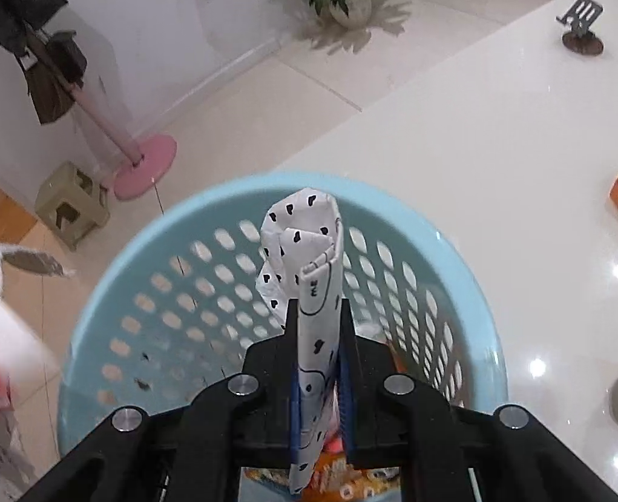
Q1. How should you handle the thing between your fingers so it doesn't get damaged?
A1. Grip it gently but securely, since it looks thin and flexible, and avoid snagging it on the basket.

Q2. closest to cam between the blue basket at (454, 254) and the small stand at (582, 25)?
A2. the blue basket

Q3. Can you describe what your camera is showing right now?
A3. My black gripper is holding a white item with black markings over a light blue basket with holes, which has some colorful things inside and is next to a white surface.

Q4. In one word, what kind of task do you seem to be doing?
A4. Sorting

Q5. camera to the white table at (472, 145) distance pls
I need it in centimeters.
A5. 48.0 cm

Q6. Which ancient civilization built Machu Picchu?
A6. The Inca

